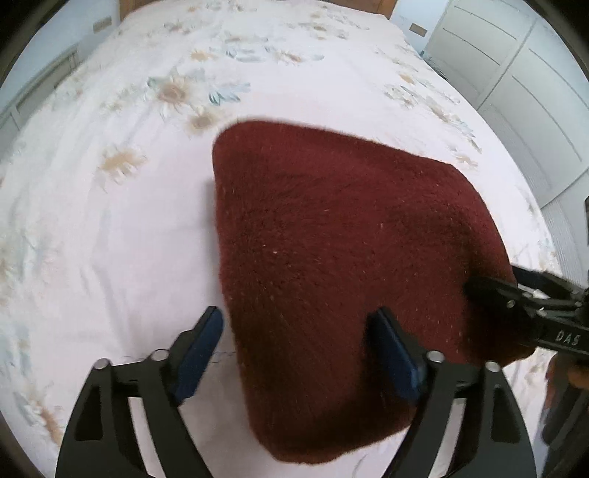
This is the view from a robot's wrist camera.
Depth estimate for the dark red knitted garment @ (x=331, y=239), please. 0.128 m.
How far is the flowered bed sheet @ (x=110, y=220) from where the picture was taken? It's 0.173 m away.
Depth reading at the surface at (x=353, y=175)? Close to 0.150 m.
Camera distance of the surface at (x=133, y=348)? It's 0.141 m away.
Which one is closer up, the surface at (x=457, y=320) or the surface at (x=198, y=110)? It's the surface at (x=457, y=320).
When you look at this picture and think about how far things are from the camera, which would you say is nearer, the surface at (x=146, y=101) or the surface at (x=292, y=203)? It looks like the surface at (x=292, y=203) is nearer.
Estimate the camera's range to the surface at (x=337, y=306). Estimated at 0.115 m.
